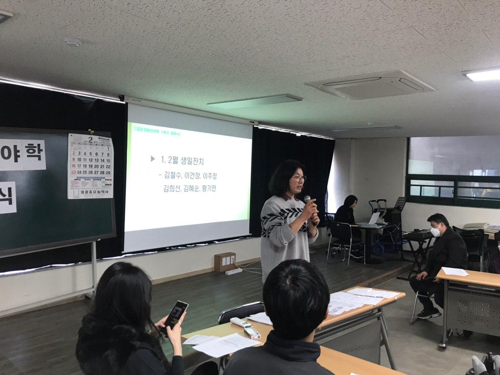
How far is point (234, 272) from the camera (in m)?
5.867
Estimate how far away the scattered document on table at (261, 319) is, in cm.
220.3
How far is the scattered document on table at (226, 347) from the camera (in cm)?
178.7
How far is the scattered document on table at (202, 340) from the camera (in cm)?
186.5
